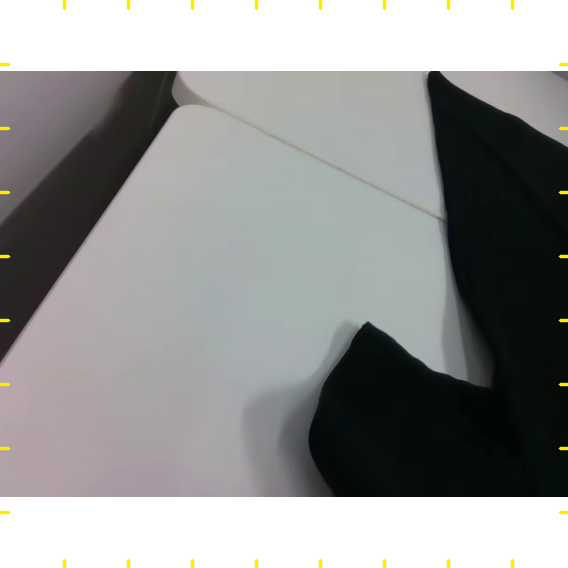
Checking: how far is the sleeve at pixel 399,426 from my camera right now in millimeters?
approximately 257 millimetres
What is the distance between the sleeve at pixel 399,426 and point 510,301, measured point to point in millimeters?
approximately 156 millimetres
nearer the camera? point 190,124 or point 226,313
point 226,313
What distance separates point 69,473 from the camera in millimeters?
approximately 184 millimetres
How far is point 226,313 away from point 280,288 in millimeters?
approximately 40 millimetres
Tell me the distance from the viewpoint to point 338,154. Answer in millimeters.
approximately 405 millimetres
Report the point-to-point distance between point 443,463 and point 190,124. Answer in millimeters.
approximately 251 millimetres
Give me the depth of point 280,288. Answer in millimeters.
approximately 286 millimetres
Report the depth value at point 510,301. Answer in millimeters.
approximately 365 millimetres
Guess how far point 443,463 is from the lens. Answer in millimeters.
approximately 254 millimetres
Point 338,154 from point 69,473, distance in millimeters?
approximately 297 millimetres
